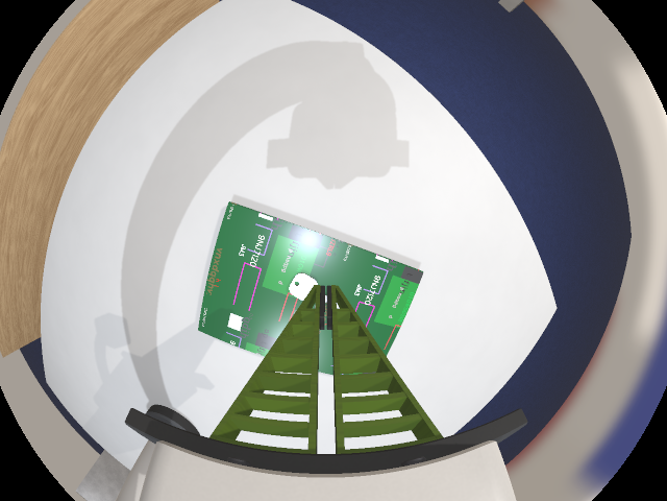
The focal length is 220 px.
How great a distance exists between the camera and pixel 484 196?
203 millimetres

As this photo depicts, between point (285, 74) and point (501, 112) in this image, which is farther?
point (501, 112)

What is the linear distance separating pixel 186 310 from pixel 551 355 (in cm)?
260.6

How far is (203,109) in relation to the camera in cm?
16.3

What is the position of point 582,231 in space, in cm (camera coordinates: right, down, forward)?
(223.7, -17.4, 110.4)

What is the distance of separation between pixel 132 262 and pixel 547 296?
0.57 meters

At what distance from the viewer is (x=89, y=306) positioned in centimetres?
16.6

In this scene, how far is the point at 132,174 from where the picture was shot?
16.1cm

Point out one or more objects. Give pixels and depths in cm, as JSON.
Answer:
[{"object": "key", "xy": [303, 286], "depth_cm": 17.9}, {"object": "book", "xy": [269, 270], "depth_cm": 17.8}]

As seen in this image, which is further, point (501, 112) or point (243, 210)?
point (501, 112)

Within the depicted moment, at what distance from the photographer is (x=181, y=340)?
18.6 cm

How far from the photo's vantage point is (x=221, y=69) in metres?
0.16

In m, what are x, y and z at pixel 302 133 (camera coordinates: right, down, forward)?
(-0.027, -0.103, 0.178)

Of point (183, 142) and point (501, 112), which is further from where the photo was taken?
point (501, 112)

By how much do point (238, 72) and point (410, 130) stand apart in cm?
18.4

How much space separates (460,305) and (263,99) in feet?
0.95

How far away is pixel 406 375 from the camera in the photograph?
21.7cm

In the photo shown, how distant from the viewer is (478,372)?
0.23 m
